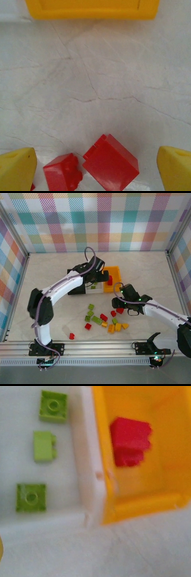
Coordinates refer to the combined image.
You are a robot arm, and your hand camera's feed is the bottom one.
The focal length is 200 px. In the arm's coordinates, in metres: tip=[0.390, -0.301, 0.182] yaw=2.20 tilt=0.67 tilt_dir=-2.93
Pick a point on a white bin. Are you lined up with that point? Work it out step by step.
White bin: at (90, 464)
Where the gripper would land, going straight down: (65, 516)
Offset right in the picture ≈ 0.018 m
Offset up in the picture ≈ 0.049 m
Picture right, in the arm's axes = (cos(yaw), sin(yaw)) = (cos(2.20), sin(2.20)) = (-0.589, 0.808)
Picture up, in the arm's axes = (-sin(yaw), cos(yaw)) = (-0.808, -0.589)
Move = offset right × picture right + offset up × picture up = 0.018 × (-0.589, 0.808) + 0.049 × (-0.808, -0.589) = (-0.050, -0.014) m
New position = tip + move = (0.390, -0.301) + (-0.050, -0.014) = (0.340, -0.315) m
Length of the move = √((-0.050)² + (-0.014)²) = 0.052 m
Lined up (within 0.02 m)? 0.052 ≥ 0.02, so no
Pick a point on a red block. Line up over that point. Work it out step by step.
Red block: at (131, 441)
Where the gripper would land, going straight down: (65, 516)
Offset right in the picture ≈ 0.064 m
Offset up in the picture ≈ 0.076 m
Picture right, in the arm's axes = (cos(yaw), sin(yaw)) = (cos(2.20), sin(2.20)) = (-0.589, 0.808)
Picture up, in the arm's axes = (-sin(yaw), cos(yaw)) = (-0.808, -0.589)
Move = offset right × picture right + offset up × picture up = 0.064 × (-0.589, 0.808) + 0.076 × (-0.808, -0.589) = (-0.099, 0.007) m
New position = tip + move = (0.390, -0.301) + (-0.099, 0.007) = (0.291, -0.294) m
Length of the move = √((-0.099)² + 0.007²) = 0.099 m
Lined up to begin with (within 0.02 m)? 0.099 ≥ 0.02, so no
